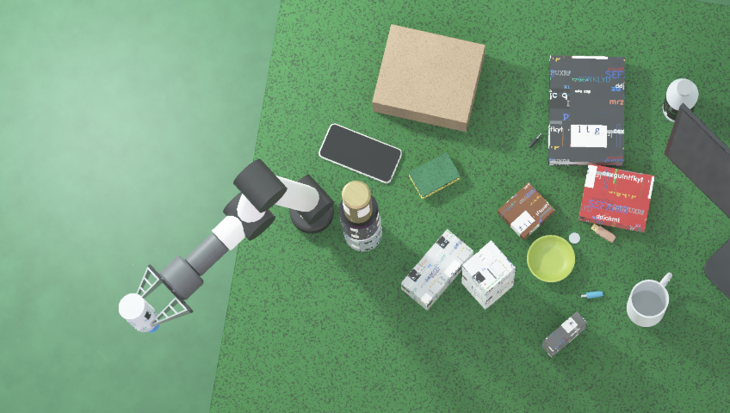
From this vantage point, how far off is the mug near (x=648, y=301)? Measure in meters.
Answer: Around 5.48 meters.
Find the distance between the phone near (x=360, y=153) and the camera. Measure in meters.
Answer: 5.56 meters or so.
how far away is the box near (x=526, y=211) from the camera in this shot
Measure in meters.
Answer: 5.50 meters.
Compute the depth of the plug near (x=603, y=233) in camera coordinates. Measure in meters.
Answer: The depth is 5.51 meters.
Estimate the distance from the camera to point (x=669, y=148). Measure in meters.
Answer: Point (x=669, y=148) sits about 5.33 meters away.
Point (x=701, y=187) is how far from the camera? Measure in meters.
Answer: The camera is 5.36 meters from point (x=701, y=187).
Compute the depth of point (x=615, y=134) in camera coordinates. Measure in meters.
Answer: Around 5.52 meters.
What's the distance to point (x=417, y=104) from the camera position? Measure in meters.
Answer: Close to 5.51 meters.
